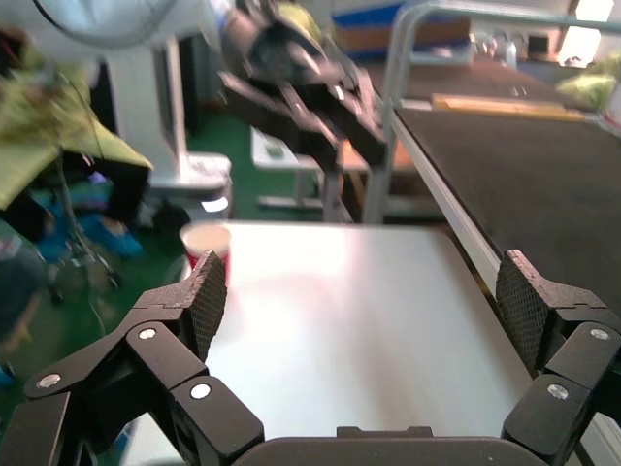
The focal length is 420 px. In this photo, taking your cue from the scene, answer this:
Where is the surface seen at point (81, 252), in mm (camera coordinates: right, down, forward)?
(-1088, 95, 2064)

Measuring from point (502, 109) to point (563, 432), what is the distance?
3.983 ft

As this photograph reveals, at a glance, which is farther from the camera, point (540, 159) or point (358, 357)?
point (540, 159)

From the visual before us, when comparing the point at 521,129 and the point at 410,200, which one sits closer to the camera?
the point at 521,129

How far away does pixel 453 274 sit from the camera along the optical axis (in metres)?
0.858

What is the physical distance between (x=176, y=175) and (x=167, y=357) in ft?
7.662

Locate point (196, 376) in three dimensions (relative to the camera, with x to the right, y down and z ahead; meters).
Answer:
(-0.023, 0.029, 0.087)

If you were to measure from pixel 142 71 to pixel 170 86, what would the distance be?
15.9 cm

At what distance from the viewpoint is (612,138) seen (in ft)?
3.189

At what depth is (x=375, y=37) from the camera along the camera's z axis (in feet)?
5.572

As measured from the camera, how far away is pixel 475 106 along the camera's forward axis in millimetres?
1127

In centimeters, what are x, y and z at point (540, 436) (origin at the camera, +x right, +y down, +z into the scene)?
(3.9, 3.4, 6.8)

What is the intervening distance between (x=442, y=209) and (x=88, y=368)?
68.5 centimetres

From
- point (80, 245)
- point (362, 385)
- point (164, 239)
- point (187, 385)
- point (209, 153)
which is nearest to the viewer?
point (187, 385)

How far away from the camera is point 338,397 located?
0.613 metres

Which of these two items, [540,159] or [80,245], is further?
[80,245]

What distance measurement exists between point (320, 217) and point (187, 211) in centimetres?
76.9

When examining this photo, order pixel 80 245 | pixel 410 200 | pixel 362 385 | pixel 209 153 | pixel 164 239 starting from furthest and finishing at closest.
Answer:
pixel 209 153 > pixel 164 239 > pixel 80 245 > pixel 410 200 > pixel 362 385

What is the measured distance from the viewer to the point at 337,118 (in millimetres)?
338

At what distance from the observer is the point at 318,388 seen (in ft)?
2.052

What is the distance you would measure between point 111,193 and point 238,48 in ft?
6.042

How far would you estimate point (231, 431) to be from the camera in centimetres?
7.2

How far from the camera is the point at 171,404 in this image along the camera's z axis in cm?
8.5
